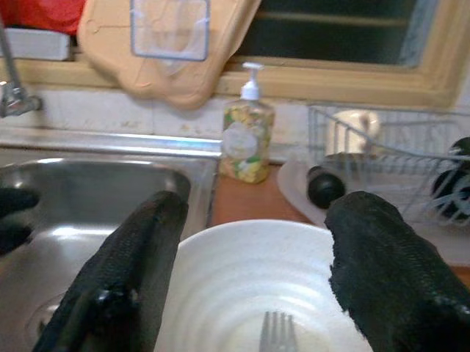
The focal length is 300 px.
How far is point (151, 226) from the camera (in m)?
0.074
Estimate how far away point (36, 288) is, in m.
0.452
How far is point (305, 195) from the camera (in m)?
0.397
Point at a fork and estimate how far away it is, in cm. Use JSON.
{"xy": [278, 334], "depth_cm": 20.3}
